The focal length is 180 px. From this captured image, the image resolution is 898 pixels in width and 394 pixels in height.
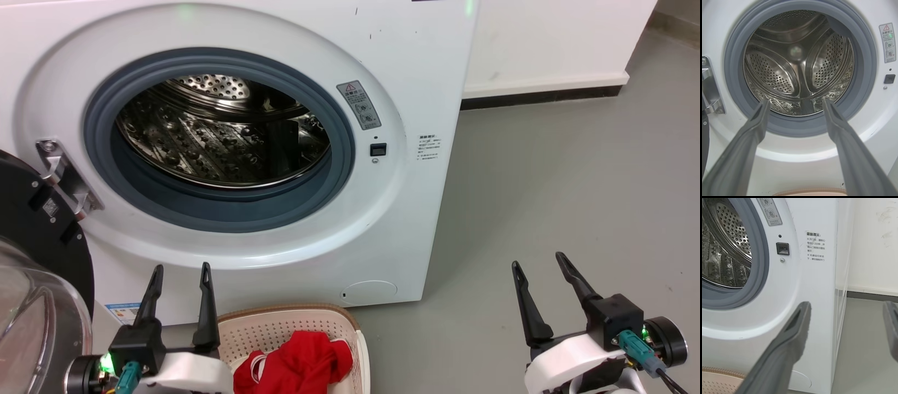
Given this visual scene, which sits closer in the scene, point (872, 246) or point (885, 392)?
point (885, 392)

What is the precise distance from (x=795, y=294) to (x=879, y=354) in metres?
0.519

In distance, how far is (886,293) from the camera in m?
0.931

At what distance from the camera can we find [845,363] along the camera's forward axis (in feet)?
2.242

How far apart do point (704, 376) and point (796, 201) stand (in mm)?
530

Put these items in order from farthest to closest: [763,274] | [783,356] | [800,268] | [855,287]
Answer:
1. [855,287]
2. [763,274]
3. [800,268]
4. [783,356]

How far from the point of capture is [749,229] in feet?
1.135

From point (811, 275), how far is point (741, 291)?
179 mm

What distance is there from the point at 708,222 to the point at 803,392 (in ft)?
1.981

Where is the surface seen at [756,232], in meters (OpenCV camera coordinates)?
(-0.074, -0.112, 0.346)

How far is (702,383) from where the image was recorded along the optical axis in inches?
22.84

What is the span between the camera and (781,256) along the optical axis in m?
0.359

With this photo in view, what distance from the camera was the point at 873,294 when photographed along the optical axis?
3.184 feet

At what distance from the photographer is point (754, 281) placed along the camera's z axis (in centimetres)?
40.8

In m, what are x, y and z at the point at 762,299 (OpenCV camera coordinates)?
(-0.080, 0.006, 0.436)

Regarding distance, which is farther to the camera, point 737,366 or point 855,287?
point 855,287

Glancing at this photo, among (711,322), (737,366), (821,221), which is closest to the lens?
(821,221)

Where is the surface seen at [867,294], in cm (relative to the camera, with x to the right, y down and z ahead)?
(38.1, -1.0, 98.7)

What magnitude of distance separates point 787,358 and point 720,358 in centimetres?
57.9

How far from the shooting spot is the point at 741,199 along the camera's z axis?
323 millimetres

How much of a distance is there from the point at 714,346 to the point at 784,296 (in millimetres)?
284

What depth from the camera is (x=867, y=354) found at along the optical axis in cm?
69.9

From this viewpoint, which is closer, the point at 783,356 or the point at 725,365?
the point at 783,356
